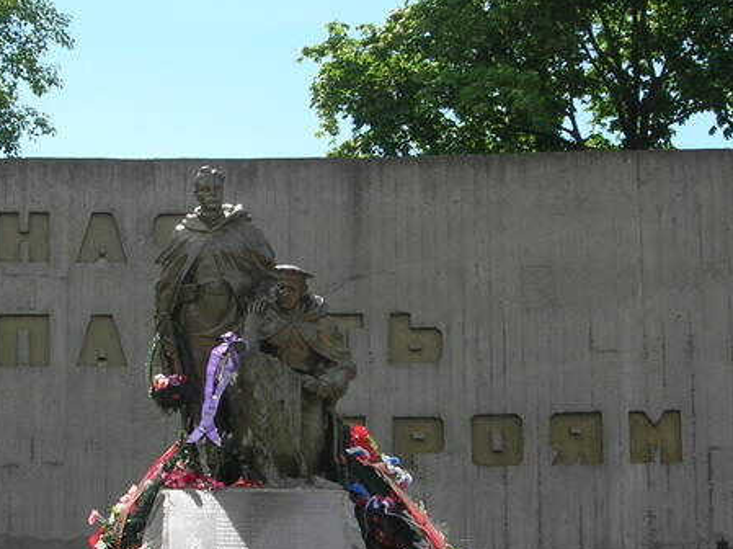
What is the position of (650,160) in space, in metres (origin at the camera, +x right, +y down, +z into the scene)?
(2.52, -1.00, 16.09)

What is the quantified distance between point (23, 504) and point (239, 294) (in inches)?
271

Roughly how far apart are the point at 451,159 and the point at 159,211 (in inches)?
106

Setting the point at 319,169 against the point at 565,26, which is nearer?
the point at 319,169

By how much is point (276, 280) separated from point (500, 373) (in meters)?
7.11

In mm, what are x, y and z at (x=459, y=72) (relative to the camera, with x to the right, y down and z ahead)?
(1149, -2494, 22416)

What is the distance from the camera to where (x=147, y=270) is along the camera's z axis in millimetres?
15510

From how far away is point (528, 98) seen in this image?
2199cm

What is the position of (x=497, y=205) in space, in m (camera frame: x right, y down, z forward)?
(1.15, -0.61, 15.93)

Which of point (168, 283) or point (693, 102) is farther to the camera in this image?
point (693, 102)

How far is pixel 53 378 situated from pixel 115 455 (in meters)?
0.86

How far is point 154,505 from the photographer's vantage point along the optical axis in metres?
8.72

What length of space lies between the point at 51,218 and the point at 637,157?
5211 mm

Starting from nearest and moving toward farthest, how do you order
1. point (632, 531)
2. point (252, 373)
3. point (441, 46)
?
1. point (252, 373)
2. point (632, 531)
3. point (441, 46)

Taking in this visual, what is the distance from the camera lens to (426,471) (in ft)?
50.6

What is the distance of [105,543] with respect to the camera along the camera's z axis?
352 inches

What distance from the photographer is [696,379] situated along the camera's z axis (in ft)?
51.6

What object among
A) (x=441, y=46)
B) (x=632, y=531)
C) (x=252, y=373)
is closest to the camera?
(x=252, y=373)

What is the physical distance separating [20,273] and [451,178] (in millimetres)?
3881

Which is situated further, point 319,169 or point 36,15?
point 36,15

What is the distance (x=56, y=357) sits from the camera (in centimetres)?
1532

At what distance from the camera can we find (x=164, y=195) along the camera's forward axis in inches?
615

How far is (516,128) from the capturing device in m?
22.7
